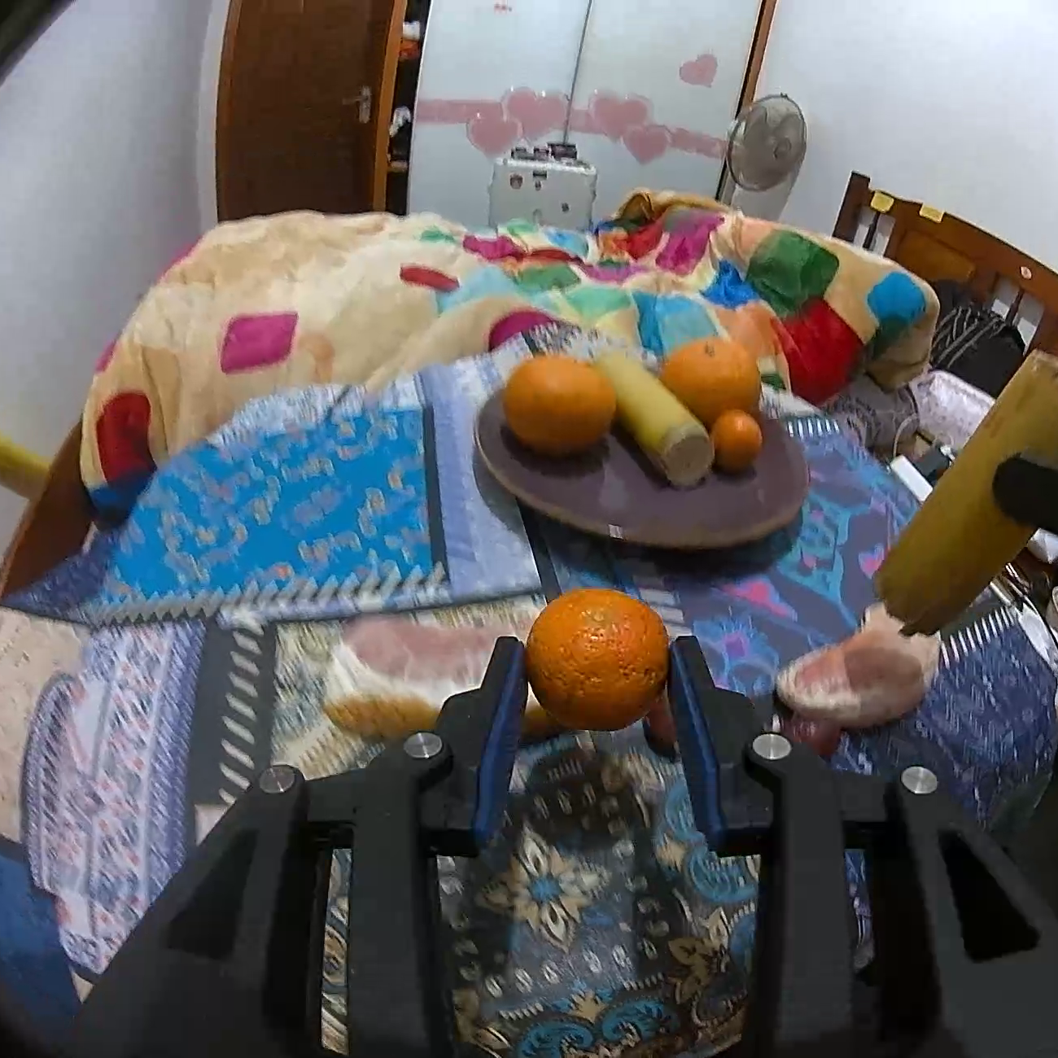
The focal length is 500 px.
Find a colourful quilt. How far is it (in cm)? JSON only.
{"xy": [293, 299], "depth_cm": 46.5}
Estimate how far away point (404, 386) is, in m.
0.427
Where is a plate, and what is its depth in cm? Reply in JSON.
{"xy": [609, 490], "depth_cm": 26.5}
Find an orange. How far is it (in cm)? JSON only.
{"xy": [596, 648], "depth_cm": 10.9}
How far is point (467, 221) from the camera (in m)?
1.699
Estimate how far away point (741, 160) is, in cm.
137.1
